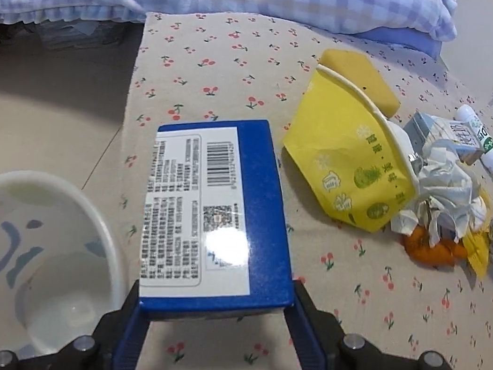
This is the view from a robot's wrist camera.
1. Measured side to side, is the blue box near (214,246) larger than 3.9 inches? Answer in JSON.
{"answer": false}
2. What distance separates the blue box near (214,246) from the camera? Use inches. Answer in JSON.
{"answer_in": 4}
